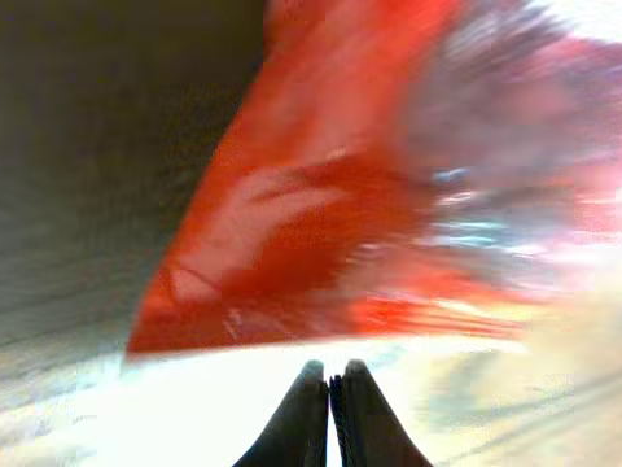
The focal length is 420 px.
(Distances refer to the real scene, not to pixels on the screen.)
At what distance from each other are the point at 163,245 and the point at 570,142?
10.7cm

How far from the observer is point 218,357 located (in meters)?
0.10

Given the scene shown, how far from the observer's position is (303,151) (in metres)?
0.09

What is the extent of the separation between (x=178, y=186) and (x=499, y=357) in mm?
121

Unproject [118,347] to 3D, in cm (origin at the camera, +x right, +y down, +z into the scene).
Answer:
(-4.1, 2.4, 9.1)

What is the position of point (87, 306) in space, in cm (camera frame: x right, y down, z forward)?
(-4.4, 1.5, 8.5)

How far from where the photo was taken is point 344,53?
80 mm

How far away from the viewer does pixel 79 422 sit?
96 mm

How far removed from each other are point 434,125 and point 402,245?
1.19 inches

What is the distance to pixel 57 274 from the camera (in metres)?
0.08

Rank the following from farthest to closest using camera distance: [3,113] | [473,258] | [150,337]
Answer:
[473,258], [150,337], [3,113]

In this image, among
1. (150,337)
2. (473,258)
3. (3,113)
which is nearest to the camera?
(3,113)

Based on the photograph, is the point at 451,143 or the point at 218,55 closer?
the point at 218,55

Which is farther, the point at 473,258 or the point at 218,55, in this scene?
the point at 473,258

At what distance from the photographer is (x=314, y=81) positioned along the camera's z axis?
0.265 feet

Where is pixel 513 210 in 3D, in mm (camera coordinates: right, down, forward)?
(56, -6, 114)

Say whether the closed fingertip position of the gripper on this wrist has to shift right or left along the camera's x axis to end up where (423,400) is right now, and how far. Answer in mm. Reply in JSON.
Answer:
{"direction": "right", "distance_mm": 34}

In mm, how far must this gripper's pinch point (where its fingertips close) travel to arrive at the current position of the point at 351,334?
21

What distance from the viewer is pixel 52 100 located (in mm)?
68

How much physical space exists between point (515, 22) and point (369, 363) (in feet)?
0.31

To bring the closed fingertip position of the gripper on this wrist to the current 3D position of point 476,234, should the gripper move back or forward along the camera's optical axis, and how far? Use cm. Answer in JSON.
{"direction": "forward", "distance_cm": 1.8}

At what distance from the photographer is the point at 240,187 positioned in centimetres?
8.5

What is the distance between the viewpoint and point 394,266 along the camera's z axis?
108 mm

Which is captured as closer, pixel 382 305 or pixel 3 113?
pixel 3 113

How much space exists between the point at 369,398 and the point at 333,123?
53mm

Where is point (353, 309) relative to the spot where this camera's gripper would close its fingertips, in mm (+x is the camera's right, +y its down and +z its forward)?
(8, -14, 14)

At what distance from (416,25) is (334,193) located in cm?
3.8
